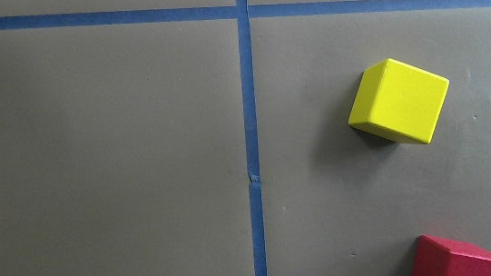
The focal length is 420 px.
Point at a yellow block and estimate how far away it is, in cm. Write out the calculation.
Location: (400, 97)
Edges: (358, 88), (438, 114)
Apparent size = sqrt((438 - 358)^2 + (114 - 88)^2) = 84 px
Physical size ≈ 6.3 cm
Depth = focal length * physical size / apparent size = 420 * 6.3 / 84 = 31.5 cm
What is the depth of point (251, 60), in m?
0.338
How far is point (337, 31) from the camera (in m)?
0.343
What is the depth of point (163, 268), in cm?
33.5
